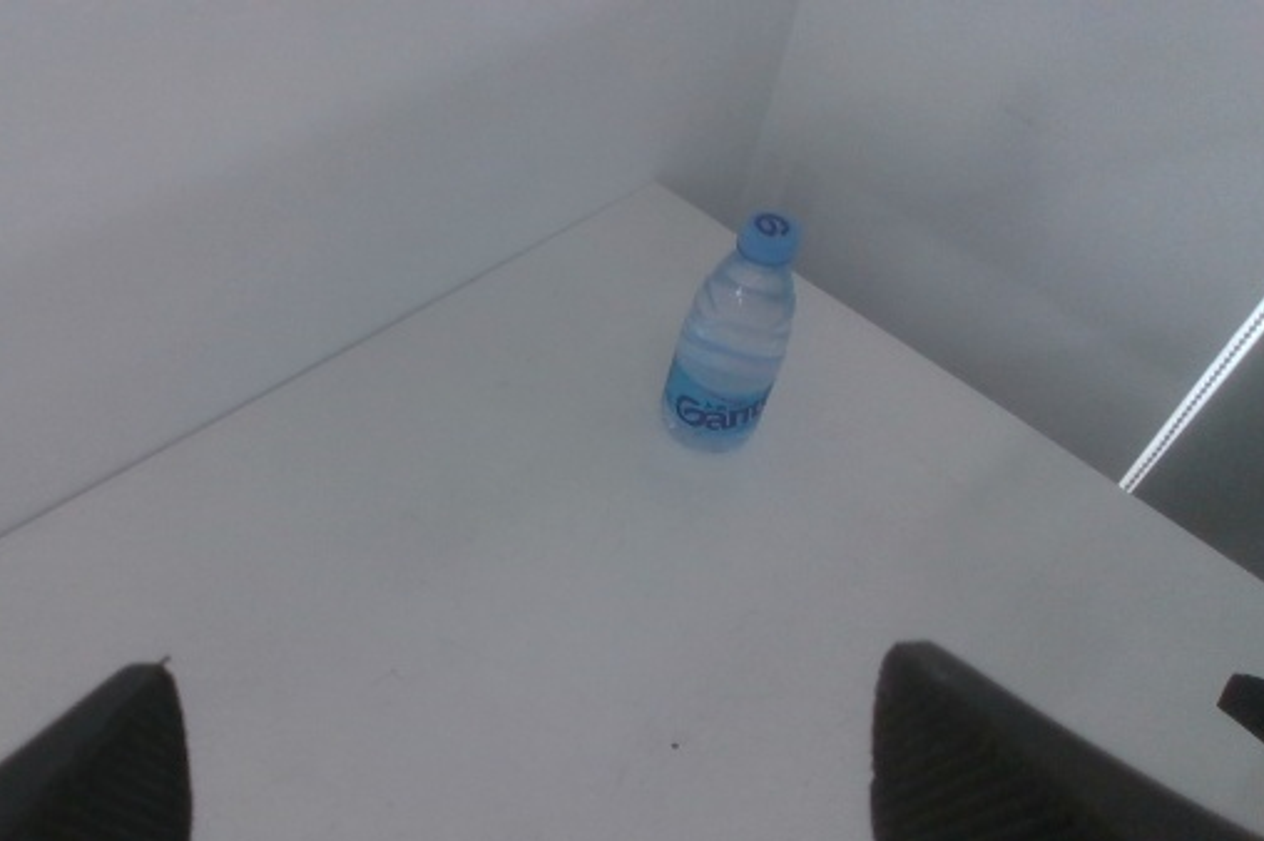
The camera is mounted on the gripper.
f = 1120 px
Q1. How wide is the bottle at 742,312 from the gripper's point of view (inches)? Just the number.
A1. 2.4

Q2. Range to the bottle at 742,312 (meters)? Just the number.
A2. 0.648

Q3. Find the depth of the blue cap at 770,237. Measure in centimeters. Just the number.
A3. 63.4

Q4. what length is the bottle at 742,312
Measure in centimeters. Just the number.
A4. 15.6

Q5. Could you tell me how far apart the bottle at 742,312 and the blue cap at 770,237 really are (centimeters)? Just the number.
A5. 4.4

